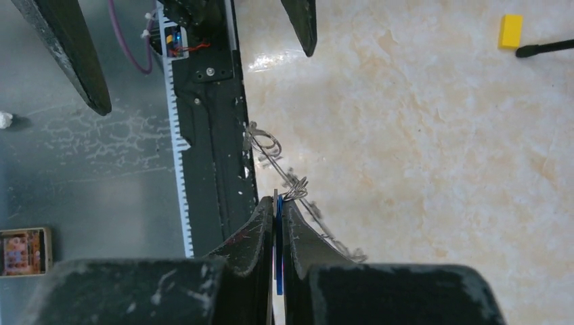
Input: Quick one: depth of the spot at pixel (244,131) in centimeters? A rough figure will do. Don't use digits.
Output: Forty-nine centimetres
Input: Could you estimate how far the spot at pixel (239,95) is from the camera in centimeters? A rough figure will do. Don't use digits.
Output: Forty-nine centimetres
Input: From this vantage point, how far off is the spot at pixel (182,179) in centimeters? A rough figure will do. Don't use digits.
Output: Forty-nine centimetres
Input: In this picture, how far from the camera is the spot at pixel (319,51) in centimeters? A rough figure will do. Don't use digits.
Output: Forty-eight centimetres
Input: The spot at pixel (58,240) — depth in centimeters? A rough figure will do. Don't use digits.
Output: Fifty centimetres
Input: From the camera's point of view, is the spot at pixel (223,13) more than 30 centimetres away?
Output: Yep
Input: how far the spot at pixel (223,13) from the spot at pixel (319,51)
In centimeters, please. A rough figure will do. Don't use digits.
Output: Eighteen centimetres
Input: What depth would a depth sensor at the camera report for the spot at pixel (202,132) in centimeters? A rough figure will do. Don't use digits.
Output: Forty-eight centimetres
